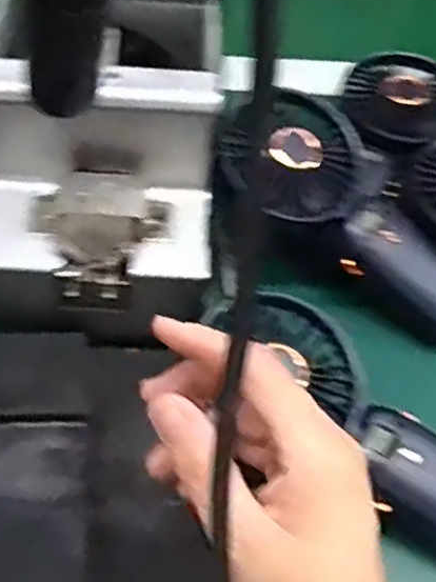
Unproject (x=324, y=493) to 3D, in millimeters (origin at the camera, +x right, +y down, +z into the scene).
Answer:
(39, 73, 291)

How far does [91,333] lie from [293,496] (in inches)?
6.69

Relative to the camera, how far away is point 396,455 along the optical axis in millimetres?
383

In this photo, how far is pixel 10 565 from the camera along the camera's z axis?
348 millimetres

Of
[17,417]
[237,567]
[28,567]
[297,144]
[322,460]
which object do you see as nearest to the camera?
[237,567]

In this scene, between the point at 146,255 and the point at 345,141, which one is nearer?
the point at 146,255

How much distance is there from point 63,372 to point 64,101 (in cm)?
15.7

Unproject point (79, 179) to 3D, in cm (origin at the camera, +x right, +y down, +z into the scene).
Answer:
(-7.4, -5.9, 39.1)

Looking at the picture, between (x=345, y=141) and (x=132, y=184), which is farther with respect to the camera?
(x=345, y=141)

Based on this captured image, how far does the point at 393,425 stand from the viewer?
15.46 inches

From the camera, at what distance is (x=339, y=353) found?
15.91 inches

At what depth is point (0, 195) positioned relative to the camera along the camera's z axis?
393 millimetres

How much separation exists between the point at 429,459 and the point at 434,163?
0.197m

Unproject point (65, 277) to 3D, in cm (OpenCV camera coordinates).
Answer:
(-7.9, -0.7, 38.7)

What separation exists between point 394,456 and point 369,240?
0.126 m

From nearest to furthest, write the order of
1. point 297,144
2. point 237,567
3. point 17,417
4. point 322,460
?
point 237,567, point 322,460, point 17,417, point 297,144

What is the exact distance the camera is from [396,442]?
38.6 cm

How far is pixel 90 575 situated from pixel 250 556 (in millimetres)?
116

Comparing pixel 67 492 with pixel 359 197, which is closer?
pixel 67 492

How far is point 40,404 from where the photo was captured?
390 millimetres

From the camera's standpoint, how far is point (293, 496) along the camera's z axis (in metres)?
0.285

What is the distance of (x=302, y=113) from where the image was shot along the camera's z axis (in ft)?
1.430
